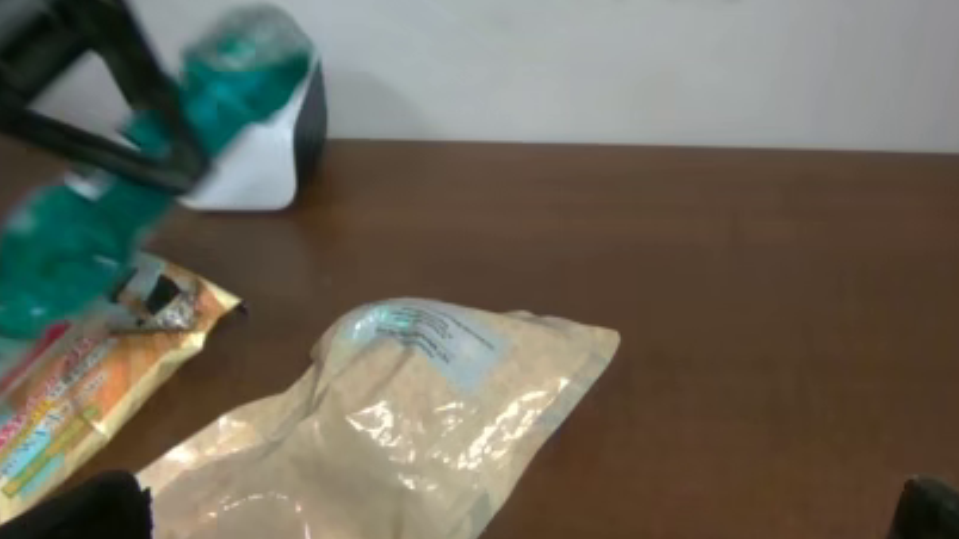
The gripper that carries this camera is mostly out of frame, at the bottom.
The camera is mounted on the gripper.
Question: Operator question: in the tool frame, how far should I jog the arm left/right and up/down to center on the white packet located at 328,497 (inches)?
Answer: left by 2.6, down by 4.8

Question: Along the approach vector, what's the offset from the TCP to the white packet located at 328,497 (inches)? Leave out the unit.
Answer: 5.2

